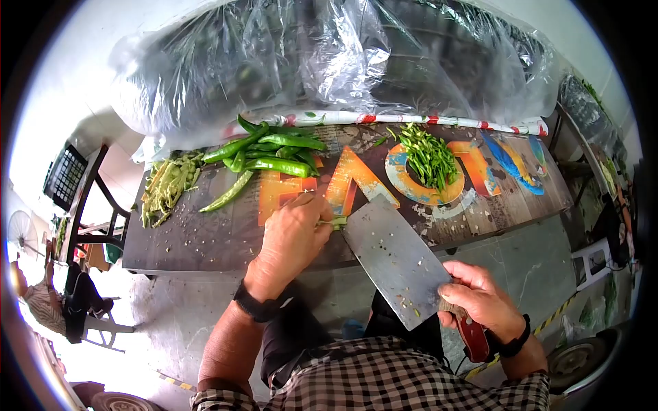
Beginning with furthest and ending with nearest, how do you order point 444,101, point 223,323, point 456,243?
point 444,101
point 456,243
point 223,323

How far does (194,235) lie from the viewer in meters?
0.32

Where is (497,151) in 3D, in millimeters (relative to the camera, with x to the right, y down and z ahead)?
(390, -140, 353)

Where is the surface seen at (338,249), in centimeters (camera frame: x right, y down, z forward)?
(1.5, 5.3, 29.1)

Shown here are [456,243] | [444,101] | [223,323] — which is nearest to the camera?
[223,323]

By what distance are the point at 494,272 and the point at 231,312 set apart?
132.0cm

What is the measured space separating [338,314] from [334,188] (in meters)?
0.79

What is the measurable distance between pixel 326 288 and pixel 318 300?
0.07 meters

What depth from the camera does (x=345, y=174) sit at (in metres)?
0.34

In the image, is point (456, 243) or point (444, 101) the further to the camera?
point (444, 101)

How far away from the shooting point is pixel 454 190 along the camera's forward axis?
318mm

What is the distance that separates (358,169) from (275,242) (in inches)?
7.57

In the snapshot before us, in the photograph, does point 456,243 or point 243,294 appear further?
point 456,243

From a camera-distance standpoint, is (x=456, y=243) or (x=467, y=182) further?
(x=467, y=182)

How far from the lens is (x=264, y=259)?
0.737 ft

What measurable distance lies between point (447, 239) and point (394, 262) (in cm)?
10.4

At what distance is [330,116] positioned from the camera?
379 millimetres

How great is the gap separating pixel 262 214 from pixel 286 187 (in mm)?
60

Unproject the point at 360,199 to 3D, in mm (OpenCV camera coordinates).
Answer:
(49, -19, 324)

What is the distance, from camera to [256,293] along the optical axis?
21.0 cm

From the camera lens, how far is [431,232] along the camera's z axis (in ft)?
0.96

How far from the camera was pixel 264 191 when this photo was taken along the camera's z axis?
13.50 inches

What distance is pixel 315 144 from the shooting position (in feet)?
1.12
